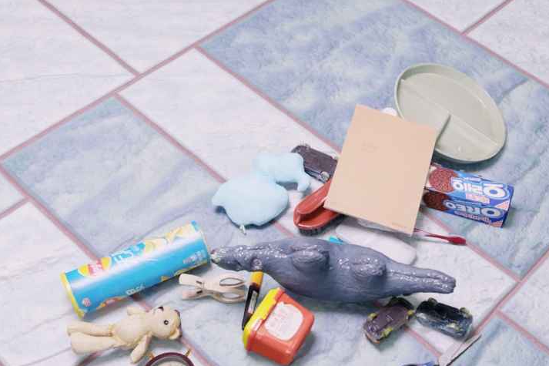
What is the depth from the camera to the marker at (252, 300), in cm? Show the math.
Edges: (257, 271), (243, 329)
Physical size across the line of sight ≈ 9.2 cm
Size in pixels = √((257 - 243)² + (329 - 271)²) = 60 px
Focal length ≈ 710 px
Distance from the camera = focal length · physical size / size in pixels = 710 · 9.2 / 60 = 108.9 cm
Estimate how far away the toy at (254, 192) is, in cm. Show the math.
Edges: (228, 216), (302, 157)
Physical size across the line of sight ≈ 15.9 cm
Size in pixels = √((302 - 228)² + (216 - 157)²) = 95 px
Distance from the camera = focal length · physical size / size in pixels = 710 · 15.9 / 95 = 118.8 cm
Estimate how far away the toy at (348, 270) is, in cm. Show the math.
Edges: (212, 251), (452, 292)
Physical size across the line of sight ≈ 36.3 cm
Size in pixels = √((452 - 212)² + (292 - 251)²) = 243 px
Distance from the camera = focal length · physical size / size in pixels = 710 · 36.3 / 243 = 106.1 cm
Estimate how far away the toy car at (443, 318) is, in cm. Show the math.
Edges: (416, 307), (470, 327)
Physical size across the line of sight ≈ 8.8 cm
Size in pixels = √((470 - 416)² + (327 - 307)²) = 58 px
Distance from the camera = focal length · physical size / size in pixels = 710 · 8.8 / 58 = 107.7 cm
